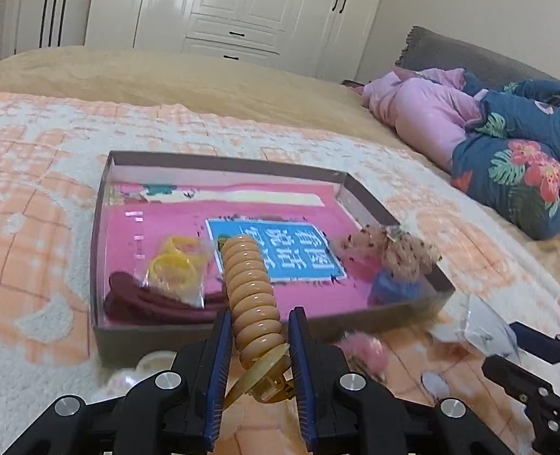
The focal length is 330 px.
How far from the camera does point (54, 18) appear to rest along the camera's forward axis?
2.02 m

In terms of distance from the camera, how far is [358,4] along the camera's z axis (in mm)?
2423

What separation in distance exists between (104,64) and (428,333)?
3.703 feet

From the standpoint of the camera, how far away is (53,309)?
182 millimetres

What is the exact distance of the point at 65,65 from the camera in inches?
31.55

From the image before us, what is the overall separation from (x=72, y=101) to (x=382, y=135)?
2.793ft

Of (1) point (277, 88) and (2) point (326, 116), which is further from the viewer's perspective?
(1) point (277, 88)

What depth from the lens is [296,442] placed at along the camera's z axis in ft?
0.53

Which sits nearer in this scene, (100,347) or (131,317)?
(100,347)

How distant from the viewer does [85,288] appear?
208 millimetres

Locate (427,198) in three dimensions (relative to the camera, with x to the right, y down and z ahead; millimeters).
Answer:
(270, -53, 562)

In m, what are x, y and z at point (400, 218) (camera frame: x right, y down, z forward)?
(0.172, -0.013, 0.453)

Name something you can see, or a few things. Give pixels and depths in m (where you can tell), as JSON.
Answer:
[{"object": "dotted scrunchie", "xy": [399, 252], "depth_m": 0.290}, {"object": "shallow grey box", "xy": [205, 329]}, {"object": "tan ribbed hair clip", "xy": [251, 302], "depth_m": 0.118}]

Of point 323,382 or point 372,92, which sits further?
point 372,92

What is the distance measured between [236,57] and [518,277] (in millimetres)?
2604

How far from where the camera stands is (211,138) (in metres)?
0.50

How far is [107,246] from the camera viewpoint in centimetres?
24.8

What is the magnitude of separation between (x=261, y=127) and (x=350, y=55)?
261.9cm
